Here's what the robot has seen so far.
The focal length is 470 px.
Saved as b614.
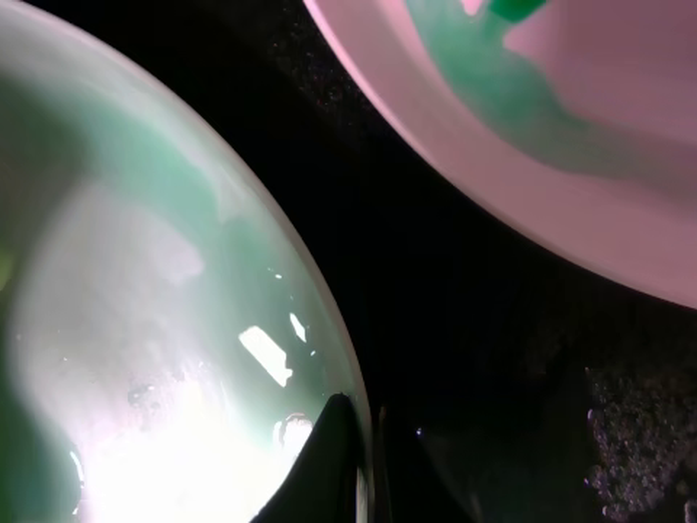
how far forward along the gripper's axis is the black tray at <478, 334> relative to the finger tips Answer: 0.009 meters.
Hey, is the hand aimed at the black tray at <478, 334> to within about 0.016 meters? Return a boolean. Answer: False
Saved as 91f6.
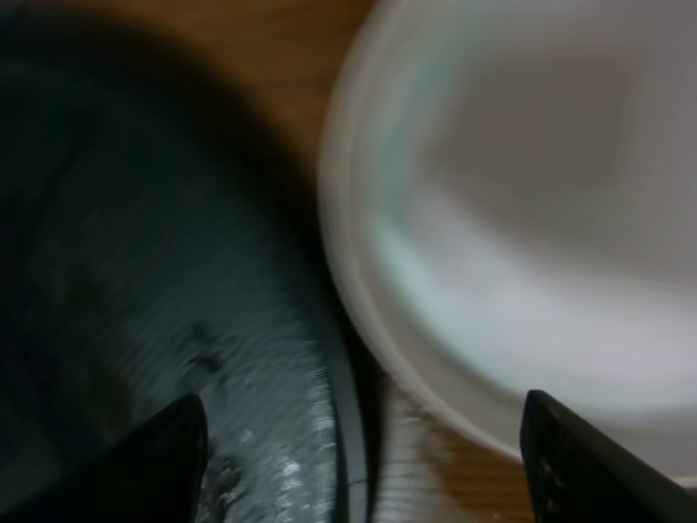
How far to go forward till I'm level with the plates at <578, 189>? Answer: 0.087 meters.
